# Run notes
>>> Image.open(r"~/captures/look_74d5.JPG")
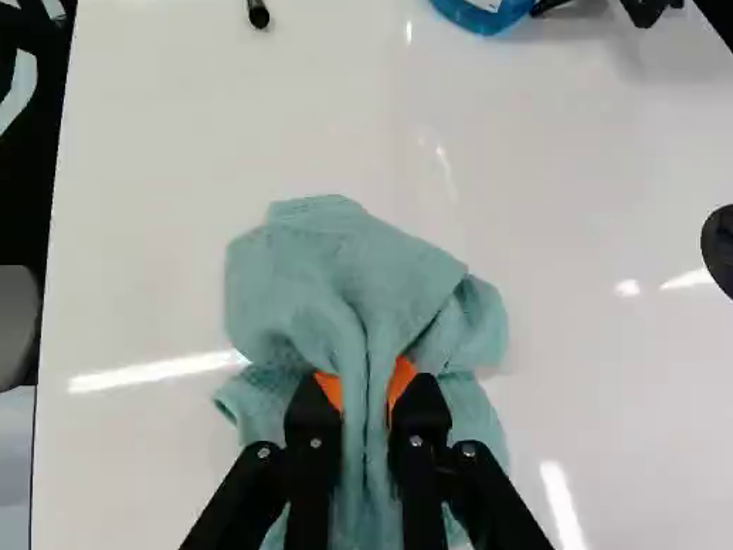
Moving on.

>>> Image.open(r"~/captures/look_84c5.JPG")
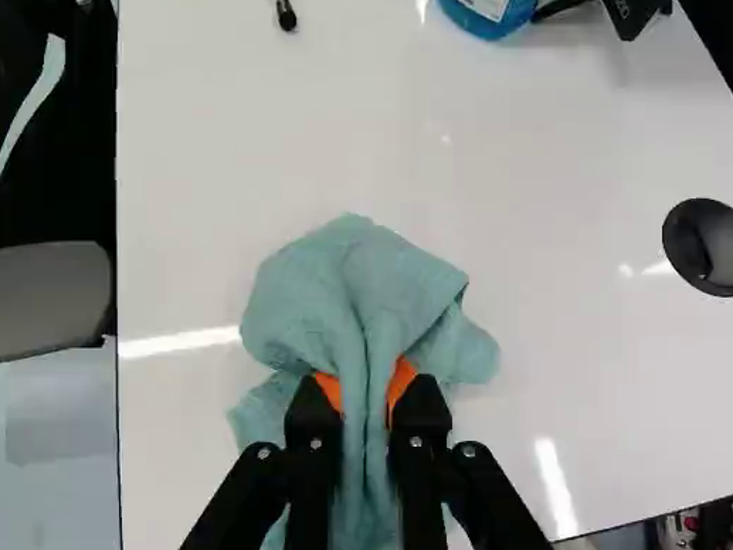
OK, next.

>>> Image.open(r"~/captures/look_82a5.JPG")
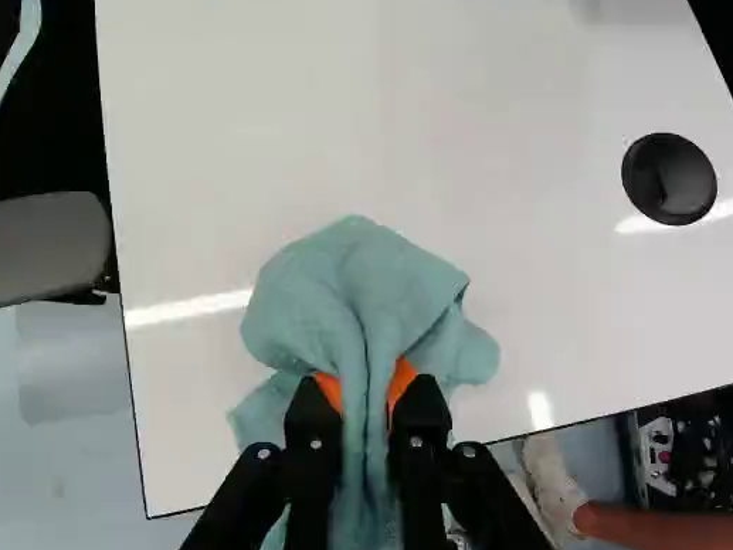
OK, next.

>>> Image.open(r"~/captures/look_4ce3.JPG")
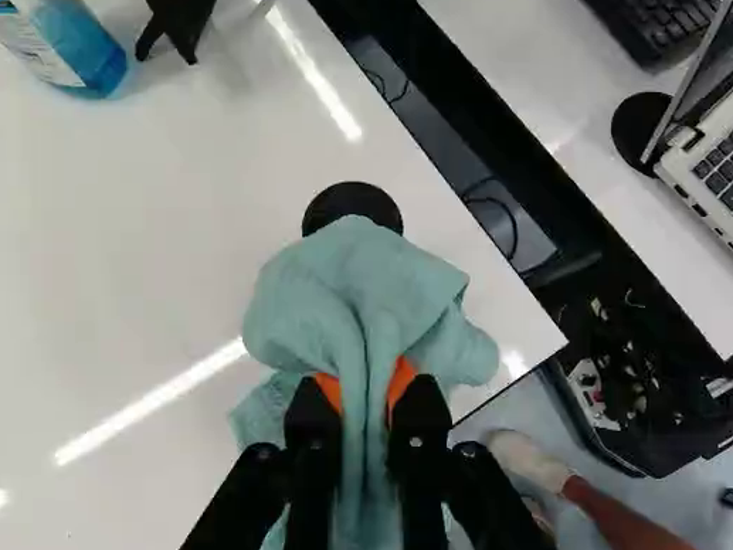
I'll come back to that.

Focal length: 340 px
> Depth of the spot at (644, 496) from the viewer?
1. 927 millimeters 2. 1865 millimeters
1
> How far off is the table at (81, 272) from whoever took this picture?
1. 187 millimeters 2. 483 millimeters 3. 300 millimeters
3
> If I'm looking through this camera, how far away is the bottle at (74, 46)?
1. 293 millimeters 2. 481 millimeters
1
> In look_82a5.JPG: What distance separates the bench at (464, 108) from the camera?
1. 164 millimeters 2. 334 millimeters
2
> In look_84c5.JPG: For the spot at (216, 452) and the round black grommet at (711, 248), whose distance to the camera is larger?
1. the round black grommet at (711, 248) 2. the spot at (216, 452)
1
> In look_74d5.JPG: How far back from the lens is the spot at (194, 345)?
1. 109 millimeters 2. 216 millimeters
2
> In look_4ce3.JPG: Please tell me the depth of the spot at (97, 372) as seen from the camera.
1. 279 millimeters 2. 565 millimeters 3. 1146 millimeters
1
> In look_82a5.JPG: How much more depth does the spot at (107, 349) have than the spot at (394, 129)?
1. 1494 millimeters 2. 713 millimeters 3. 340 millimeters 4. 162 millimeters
2
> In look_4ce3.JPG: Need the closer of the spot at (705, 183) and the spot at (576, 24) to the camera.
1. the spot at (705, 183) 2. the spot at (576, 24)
1
